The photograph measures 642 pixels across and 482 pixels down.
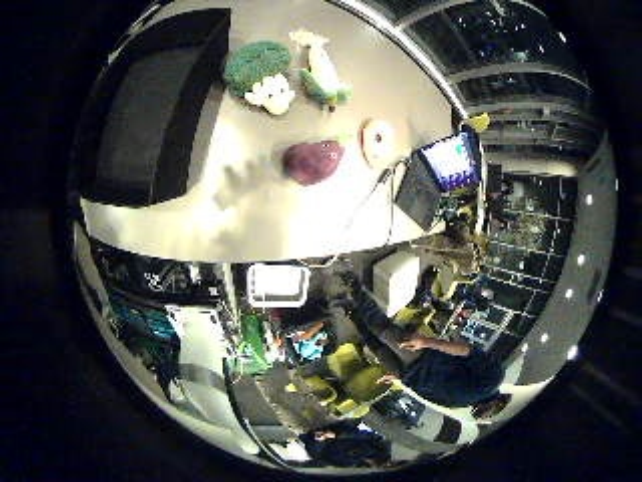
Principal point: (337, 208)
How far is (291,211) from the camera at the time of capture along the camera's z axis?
354 mm

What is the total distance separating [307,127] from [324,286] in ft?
4.199

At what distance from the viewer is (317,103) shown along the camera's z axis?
35.7 centimetres

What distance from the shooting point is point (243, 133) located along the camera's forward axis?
0.275m

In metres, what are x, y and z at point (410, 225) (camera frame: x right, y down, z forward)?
(0.313, 0.115, 0.636)

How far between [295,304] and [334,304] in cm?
51.9

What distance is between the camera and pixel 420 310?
1.917 metres

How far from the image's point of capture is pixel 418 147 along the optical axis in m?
0.614

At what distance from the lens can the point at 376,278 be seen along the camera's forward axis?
4.570 feet

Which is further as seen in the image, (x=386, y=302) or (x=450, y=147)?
(x=386, y=302)

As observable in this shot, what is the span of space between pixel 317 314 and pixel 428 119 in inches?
58.48

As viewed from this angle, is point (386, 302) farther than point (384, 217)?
Yes

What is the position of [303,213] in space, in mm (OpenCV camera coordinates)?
(-93, 34, 371)

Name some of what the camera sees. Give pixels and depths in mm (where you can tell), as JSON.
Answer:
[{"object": "green broccoli-shaped plush", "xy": [257, 67]}, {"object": "round pale slice-like toy", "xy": [376, 141], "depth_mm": 445}, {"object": "dark purple toy", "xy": [311, 161], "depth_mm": 283}, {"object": "pale table", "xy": [251, 215], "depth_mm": 304}]

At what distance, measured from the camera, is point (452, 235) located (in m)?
1.233

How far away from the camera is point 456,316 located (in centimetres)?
183.7

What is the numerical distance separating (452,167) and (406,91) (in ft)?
1.332

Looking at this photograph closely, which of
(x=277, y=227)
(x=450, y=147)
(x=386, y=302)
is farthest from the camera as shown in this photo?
(x=386, y=302)
